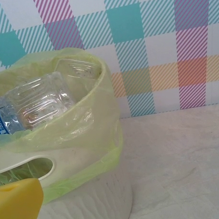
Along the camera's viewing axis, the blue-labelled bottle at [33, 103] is 303 mm out.
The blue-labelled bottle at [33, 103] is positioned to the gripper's left.
